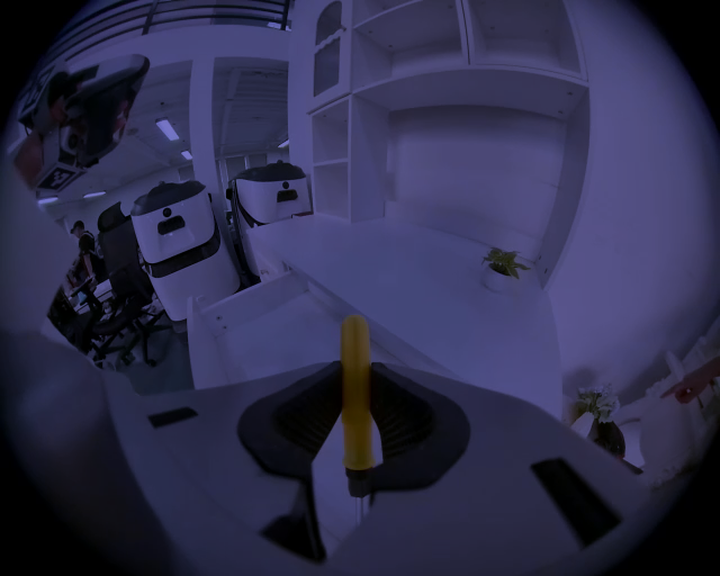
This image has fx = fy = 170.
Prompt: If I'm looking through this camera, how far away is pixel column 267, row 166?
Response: 38.3 in

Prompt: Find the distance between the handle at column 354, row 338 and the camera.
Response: 4.4 in

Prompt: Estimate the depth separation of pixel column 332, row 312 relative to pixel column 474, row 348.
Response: 9.2 in

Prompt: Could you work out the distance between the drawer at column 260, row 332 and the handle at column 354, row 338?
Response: 13.9 in

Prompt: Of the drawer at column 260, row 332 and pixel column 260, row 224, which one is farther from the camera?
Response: pixel column 260, row 224

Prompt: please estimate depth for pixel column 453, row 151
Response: 20.5 in

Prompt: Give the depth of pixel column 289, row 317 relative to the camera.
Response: 16.1 in

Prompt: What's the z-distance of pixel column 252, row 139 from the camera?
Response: 152.6 in

